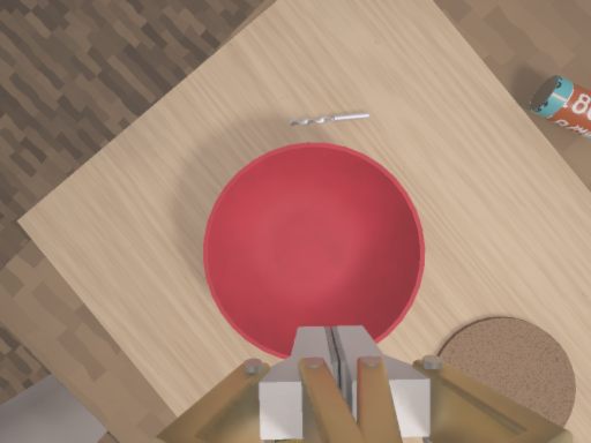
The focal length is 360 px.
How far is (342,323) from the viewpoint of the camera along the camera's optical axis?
24.8 cm

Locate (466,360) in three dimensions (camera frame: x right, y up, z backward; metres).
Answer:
(0.125, -0.101, -0.263)

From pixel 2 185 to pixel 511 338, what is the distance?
1.324 m

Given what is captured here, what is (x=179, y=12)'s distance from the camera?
1.049 metres

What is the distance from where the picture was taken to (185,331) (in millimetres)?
272

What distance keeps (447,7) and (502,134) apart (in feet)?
0.332

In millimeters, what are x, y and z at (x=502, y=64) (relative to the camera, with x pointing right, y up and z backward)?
(151, 115, -263)

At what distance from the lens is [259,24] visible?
0.266 metres

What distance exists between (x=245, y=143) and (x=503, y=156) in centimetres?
19.0

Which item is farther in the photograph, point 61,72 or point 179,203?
point 61,72

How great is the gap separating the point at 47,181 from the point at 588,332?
1.260 m

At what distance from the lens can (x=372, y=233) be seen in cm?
25.7

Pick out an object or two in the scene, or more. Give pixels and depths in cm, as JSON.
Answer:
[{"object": "bowl", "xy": [313, 246], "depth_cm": 26.4}, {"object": "battery", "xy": [563, 105], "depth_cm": 23.8}, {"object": "coaster", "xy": [516, 363], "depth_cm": 26.2}]

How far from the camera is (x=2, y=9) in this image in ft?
3.489

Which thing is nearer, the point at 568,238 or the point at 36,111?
the point at 568,238

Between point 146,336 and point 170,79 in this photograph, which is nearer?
point 146,336

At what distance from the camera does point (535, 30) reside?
26.2 centimetres

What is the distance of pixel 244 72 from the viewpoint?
26.7 centimetres
